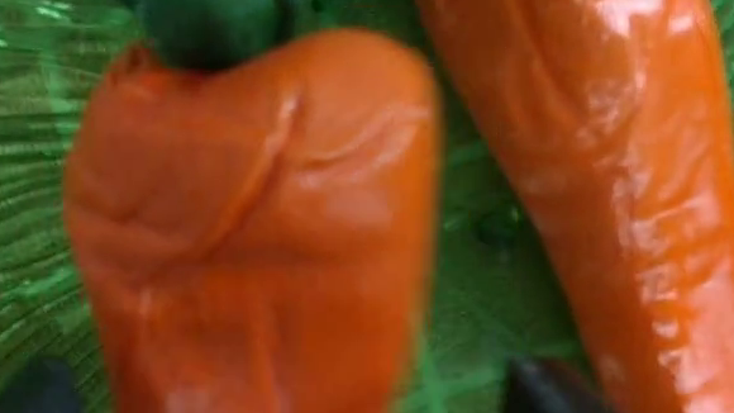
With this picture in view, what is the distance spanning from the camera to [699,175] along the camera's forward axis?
194mm

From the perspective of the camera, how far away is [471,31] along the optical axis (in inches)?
7.52

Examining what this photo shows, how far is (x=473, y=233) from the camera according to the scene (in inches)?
8.60

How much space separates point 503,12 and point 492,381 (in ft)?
0.246

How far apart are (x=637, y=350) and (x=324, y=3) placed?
8.0 cm

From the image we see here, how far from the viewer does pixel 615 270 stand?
0.193 metres

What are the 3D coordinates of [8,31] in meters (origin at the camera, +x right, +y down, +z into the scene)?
(-0.058, -0.028, 0.180)

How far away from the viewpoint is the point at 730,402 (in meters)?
0.200

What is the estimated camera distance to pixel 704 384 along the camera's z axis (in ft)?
0.649

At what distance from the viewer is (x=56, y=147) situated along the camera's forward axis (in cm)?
18.9

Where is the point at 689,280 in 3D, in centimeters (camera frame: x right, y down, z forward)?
(5.3, 1.2, 19.5)

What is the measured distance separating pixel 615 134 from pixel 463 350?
0.057 metres

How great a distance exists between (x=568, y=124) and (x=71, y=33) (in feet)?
0.273

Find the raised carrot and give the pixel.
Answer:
(241, 292)

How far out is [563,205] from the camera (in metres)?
0.193
